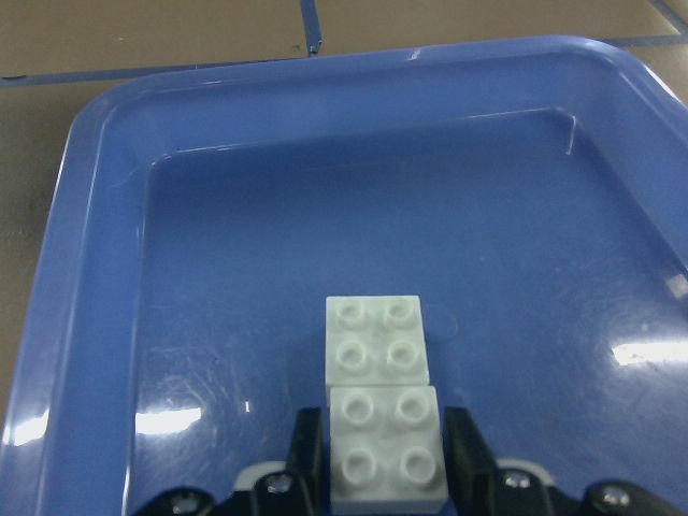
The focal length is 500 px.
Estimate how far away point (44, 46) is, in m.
0.31
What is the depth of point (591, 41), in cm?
24.9
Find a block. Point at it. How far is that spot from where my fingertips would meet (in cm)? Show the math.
Where the fingertips would meet: at (382, 438), depth ≈ 16.0 cm
Block: at (385, 440), depth ≈ 14.2 cm
Ahead = object depth − fingertip depth = 14.2 − 16.0 = -1.8 cm
Right of the fingertips ≈ -0.1 cm
Down from the fingertips ≈ -0.6 cm
Straight-line distance = √(ahead² + right² + down²) = √((-1.8)² + (-0.1)² + (-0.6)²) = 1.9 cm
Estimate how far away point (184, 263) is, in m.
0.20
